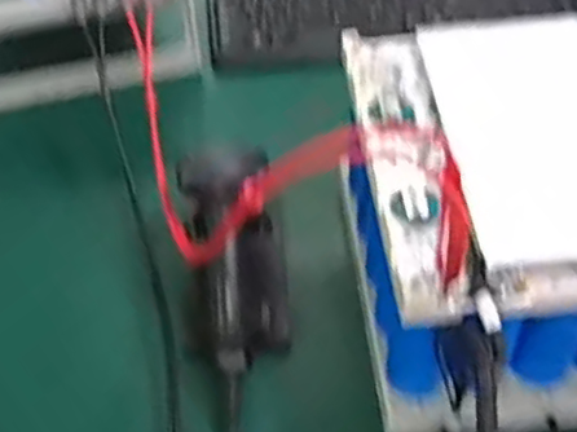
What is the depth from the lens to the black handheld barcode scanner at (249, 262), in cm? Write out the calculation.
Opposite edges: (218, 147), (246, 372)
Real span across the line of sight ~ 16.4 cm
Span in pixels = sqrt((246 - 218)**2 + (372 - 147)**2) = 227 px
Focal length ~ 820 px
Distance = focal length * real span / span in pixels = 820 * 16.4 / 227 = 59.2 cm
